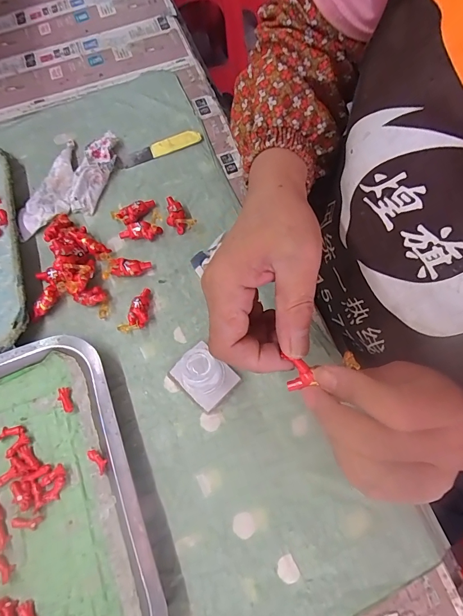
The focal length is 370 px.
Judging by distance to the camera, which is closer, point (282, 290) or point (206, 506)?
point (282, 290)

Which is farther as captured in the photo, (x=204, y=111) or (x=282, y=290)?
(x=204, y=111)

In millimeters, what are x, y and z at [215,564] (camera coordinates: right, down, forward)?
(-12, 192, 273)

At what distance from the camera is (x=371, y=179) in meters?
0.246

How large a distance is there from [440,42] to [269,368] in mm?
200

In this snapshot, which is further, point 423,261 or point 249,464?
point 249,464

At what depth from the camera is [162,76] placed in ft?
1.543

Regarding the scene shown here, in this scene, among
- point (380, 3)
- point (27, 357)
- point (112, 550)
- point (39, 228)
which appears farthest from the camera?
point (39, 228)

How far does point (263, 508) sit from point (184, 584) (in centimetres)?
7.8

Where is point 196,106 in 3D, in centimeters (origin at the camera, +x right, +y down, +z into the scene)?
(-4.3, -24.8, 45.1)

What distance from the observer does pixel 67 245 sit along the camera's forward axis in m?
0.358

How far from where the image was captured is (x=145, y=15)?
20.35 inches

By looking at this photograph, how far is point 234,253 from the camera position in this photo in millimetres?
219

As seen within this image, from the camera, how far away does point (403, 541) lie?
0.902 ft

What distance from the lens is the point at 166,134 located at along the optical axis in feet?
1.442

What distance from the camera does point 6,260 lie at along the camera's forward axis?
373 millimetres

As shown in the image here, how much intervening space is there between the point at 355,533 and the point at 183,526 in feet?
0.430

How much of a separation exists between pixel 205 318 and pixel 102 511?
7.04 inches

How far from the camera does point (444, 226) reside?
0.234m

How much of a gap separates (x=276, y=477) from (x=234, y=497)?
3.7cm

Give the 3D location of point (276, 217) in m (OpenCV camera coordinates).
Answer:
(0.027, -0.056, 0.225)

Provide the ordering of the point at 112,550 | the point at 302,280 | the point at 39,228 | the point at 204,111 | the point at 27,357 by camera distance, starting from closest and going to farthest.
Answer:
the point at 302,280, the point at 112,550, the point at 27,357, the point at 39,228, the point at 204,111
